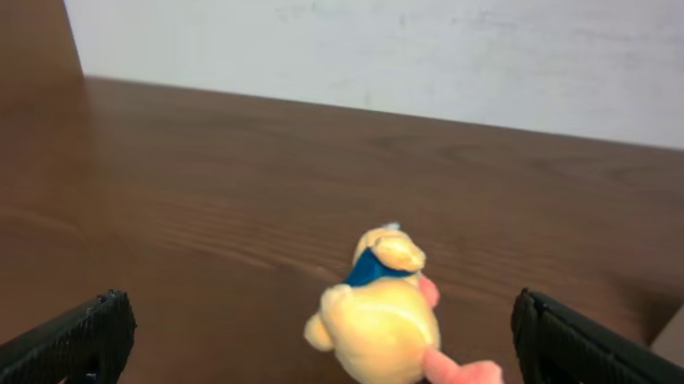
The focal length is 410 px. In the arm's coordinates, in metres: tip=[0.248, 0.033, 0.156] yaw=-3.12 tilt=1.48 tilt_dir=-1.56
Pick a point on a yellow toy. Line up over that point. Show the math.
Yellow toy: pixel (374, 323)
Where the gripper would land: below the picture
Error right in the picture: about 0.039 m
Error up in the picture: about 0.083 m
Picture right, in the arm's axes = (cos(yaw), sin(yaw)) = (cos(-3.12), sin(-3.12)) = (-1.000, -0.022)
Picture up, in the arm's axes = (-sin(yaw), cos(yaw)) = (0.022, -1.000)
Move = error right * picture right + error up * picture up = 0.039 * (-1.000, -0.022) + 0.083 * (0.022, -1.000) = (-0.037, -0.084) m
New position = tip + move = (0.248, 0.033) + (-0.037, -0.084) = (0.211, -0.051) m
Distance to move = sqrt((-0.037)^2 + (-0.084)^2) = 0.092 m
Lined up to begin with (within 0.02 m)? 0.092 >= 0.02, so no
